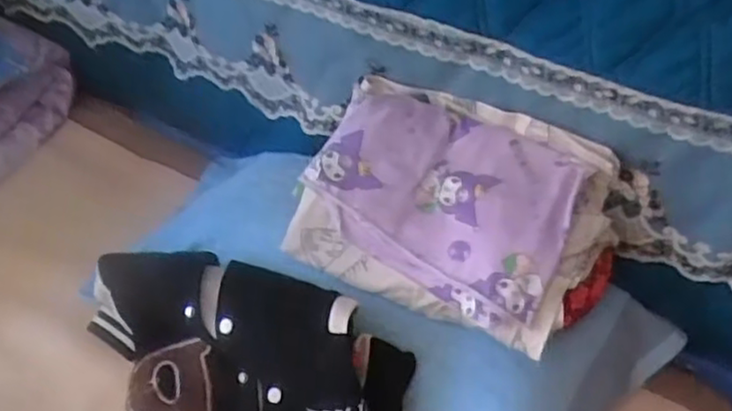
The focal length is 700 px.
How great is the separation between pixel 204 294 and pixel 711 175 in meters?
0.550

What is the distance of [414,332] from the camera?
0.756m

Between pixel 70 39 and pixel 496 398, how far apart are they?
813 millimetres

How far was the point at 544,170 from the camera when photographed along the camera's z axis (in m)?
0.747

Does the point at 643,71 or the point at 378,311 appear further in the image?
the point at 378,311

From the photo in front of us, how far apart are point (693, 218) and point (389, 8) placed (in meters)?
0.394

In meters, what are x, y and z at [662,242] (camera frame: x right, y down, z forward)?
(0.321, 0.041, 0.755)

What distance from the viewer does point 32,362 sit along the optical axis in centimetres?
81.1

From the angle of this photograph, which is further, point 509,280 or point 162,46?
point 162,46

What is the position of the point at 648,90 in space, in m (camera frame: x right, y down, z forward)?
(0.279, -0.114, 0.688)

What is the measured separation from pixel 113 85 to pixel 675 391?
2.913 feet

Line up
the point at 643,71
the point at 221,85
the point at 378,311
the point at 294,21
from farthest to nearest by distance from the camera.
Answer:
the point at 221,85
the point at 294,21
the point at 378,311
the point at 643,71

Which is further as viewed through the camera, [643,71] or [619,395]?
[619,395]

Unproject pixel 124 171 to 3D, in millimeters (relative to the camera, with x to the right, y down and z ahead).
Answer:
(-370, -52, 1071)

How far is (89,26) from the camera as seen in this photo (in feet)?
3.383

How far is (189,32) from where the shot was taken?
96.6 centimetres

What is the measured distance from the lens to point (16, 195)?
1.000m

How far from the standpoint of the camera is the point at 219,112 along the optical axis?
3.267 feet

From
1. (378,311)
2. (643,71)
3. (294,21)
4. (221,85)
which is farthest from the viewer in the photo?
(221,85)

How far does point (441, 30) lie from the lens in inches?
30.08

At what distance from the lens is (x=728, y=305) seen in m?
0.766

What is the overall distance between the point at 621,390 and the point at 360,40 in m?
0.498

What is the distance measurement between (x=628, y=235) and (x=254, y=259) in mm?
422
